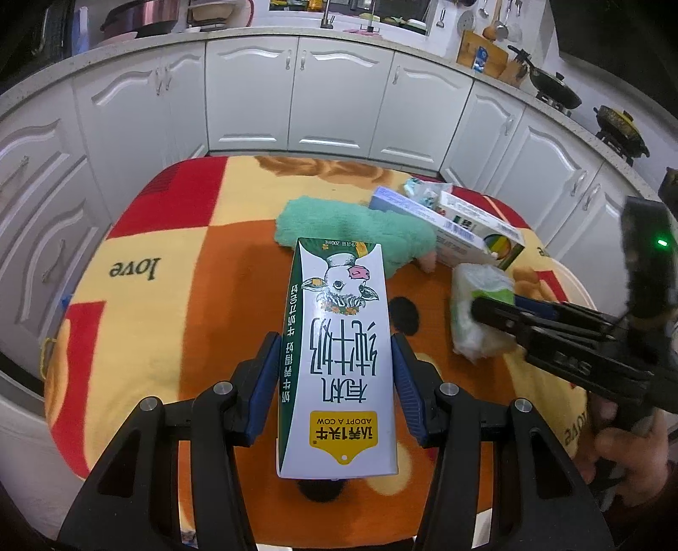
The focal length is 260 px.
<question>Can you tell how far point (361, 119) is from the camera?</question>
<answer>about 117.9 centimeters</answer>
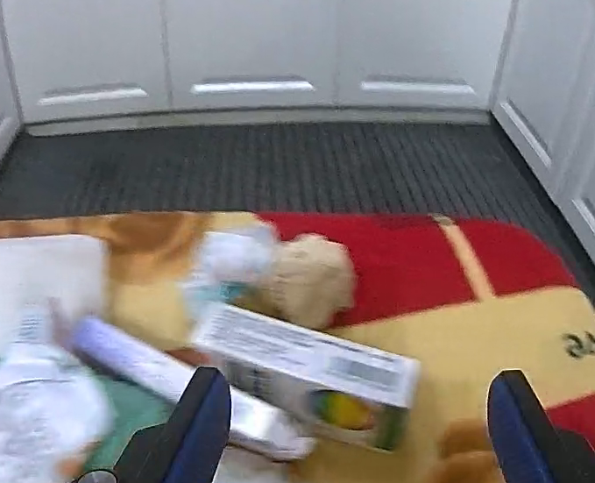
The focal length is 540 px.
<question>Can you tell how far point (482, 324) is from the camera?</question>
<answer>about 31.0 centimeters</answer>
